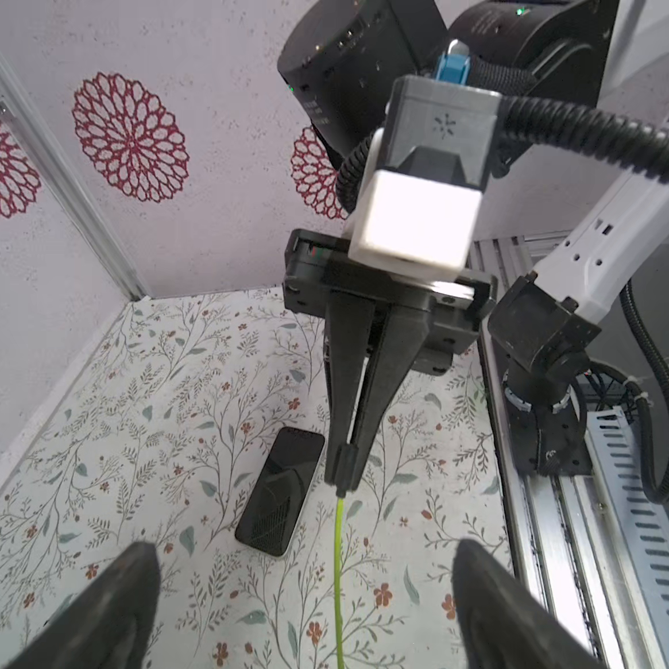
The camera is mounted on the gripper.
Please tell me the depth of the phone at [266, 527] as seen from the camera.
17.3 inches.
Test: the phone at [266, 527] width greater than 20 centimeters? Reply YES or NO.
NO.
